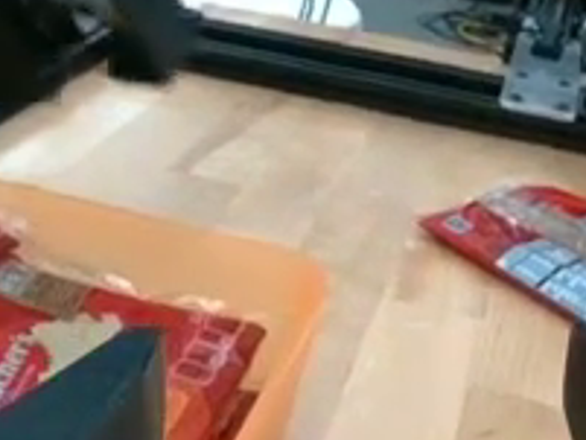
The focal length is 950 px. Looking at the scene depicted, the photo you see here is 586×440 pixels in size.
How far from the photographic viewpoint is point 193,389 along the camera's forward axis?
293 mm

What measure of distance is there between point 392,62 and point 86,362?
61.4 cm

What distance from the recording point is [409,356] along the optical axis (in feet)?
1.303

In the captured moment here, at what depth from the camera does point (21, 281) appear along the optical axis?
0.335 meters

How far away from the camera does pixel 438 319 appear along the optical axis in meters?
0.424

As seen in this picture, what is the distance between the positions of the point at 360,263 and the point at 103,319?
0.565 feet

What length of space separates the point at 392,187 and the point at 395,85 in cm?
13.0

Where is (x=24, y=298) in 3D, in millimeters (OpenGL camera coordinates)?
(-93, -27, -324)

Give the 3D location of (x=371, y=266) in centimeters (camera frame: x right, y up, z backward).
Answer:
(3.8, -2.3, -46.1)

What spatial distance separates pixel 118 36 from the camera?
25.7 cm

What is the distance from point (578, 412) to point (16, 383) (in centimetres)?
22.2

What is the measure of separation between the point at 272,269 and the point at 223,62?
367mm

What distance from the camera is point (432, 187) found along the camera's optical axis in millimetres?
545

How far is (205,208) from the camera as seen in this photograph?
49.6cm

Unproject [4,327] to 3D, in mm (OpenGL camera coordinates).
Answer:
(-95, -36, -311)

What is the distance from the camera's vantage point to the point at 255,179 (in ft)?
1.750

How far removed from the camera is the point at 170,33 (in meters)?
0.257
